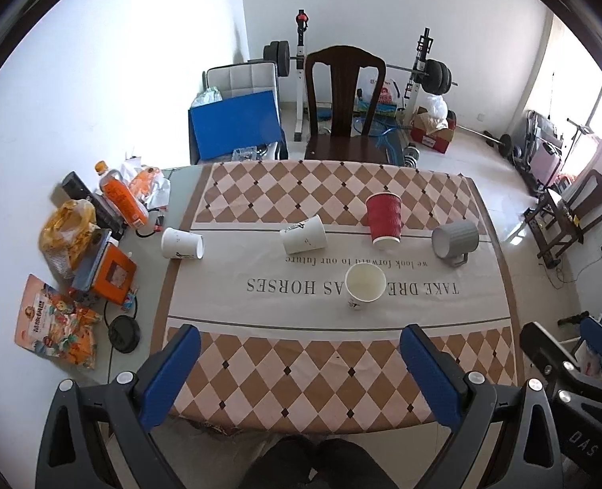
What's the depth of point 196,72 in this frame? 38.8 inches.
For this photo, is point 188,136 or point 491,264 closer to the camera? Point 491,264.
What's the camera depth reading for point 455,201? 25.3 inches.
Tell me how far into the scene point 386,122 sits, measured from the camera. 72.3 inches.
